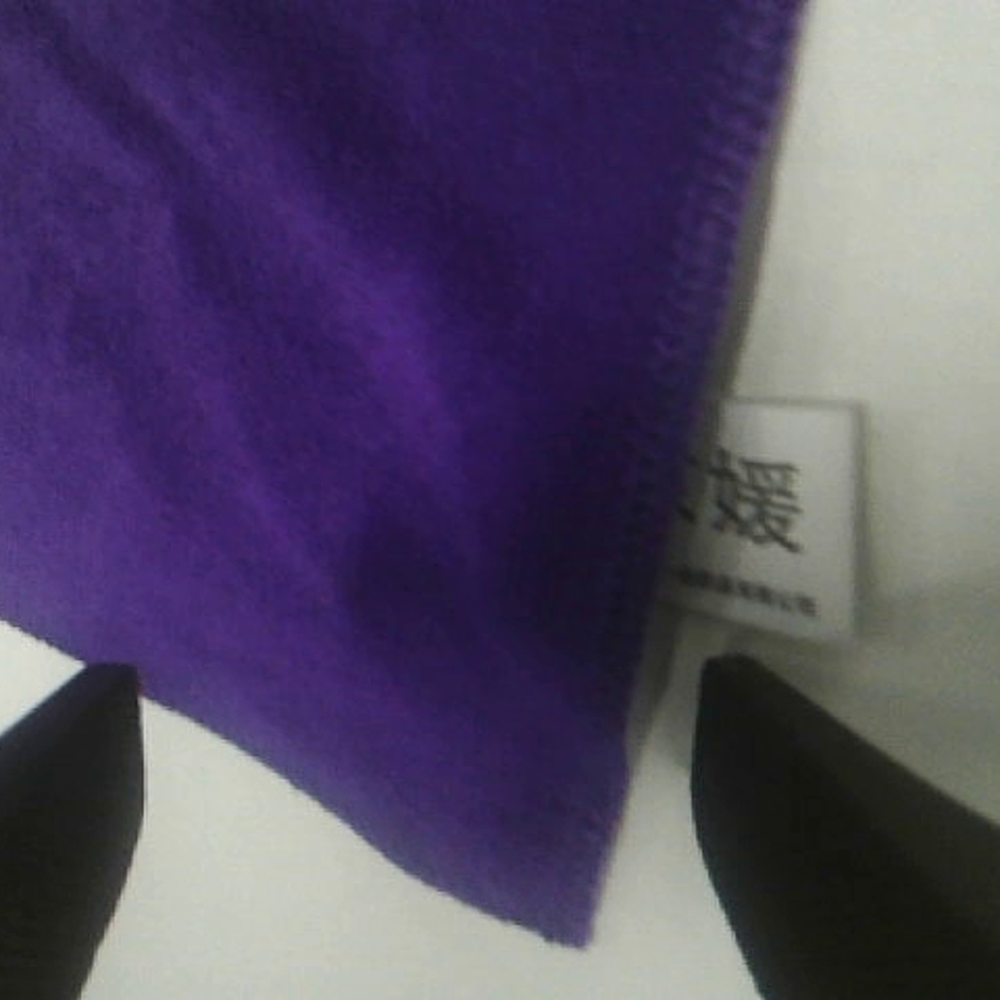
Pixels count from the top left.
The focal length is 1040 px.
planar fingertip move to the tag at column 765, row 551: right: 0.033 meters and up: 0.028 meters
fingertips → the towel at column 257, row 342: 0.050 meters
